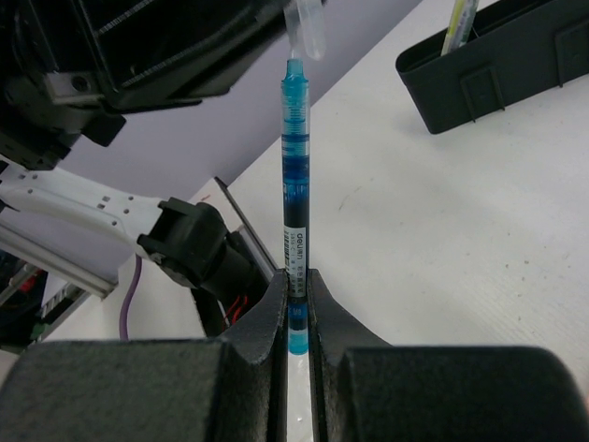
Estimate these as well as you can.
If you measured from the camera, would the spot at (559, 247) or the spot at (437, 131) be closer?
A: the spot at (437, 131)
B: the spot at (559, 247)

B

Please report the distance between the lens and the spot at (438, 213).
A: 1.826 m
B: 0.396 m
C: 0.851 m
D: 0.185 m

B

Is the spot at (535, 268) nearer to the point the photo was taken from than the spot at (18, 288)?
A: No
B: Yes

B

Along the viewing direction, how far away is the spot at (137, 71)?
A: 0.273 m
B: 0.139 m

B

What's the camera depth reading for the spot at (288, 429)?
A: 0.344 m
B: 0.540 m
C: 0.850 m

A

distance the spot at (137, 71) and the spot at (535, 268)
A: 1.951 m
B: 0.328 m
C: 1.077 m
D: 0.595 m

B

The spot at (18, 288) and the spot at (438, 213): distance?
A: 2.260 m
B: 1.365 m
C: 0.824 m
D: 3.742 m

B

